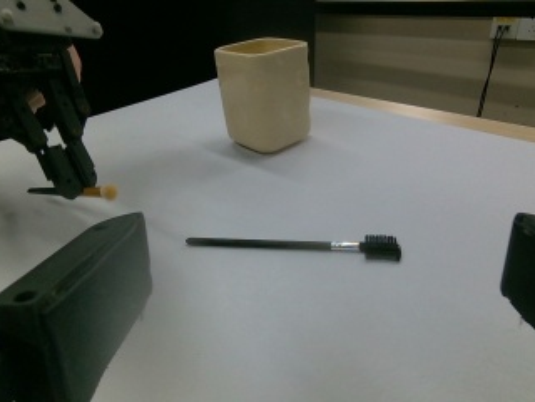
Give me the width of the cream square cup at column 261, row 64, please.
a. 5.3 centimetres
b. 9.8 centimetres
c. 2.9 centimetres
b. 9.8 centimetres
